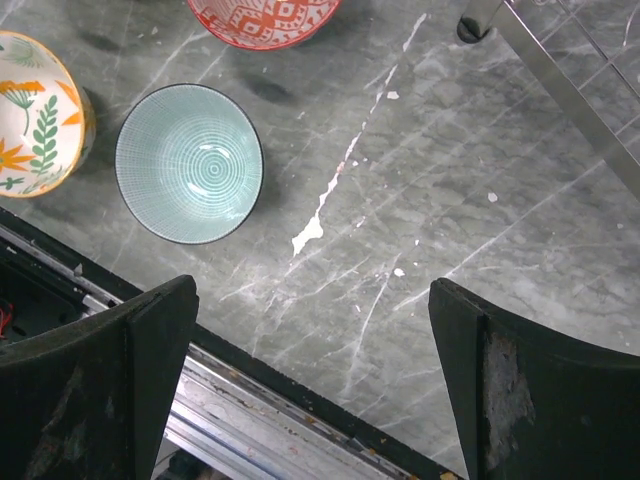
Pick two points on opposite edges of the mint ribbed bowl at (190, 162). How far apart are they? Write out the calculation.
Physical size ≈ 11.3 cm
Edges: (190, 84), (190, 243)
Apparent size = 243 − 84 = 159 px
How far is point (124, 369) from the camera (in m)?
0.096
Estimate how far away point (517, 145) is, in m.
0.302
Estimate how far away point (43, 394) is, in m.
0.068
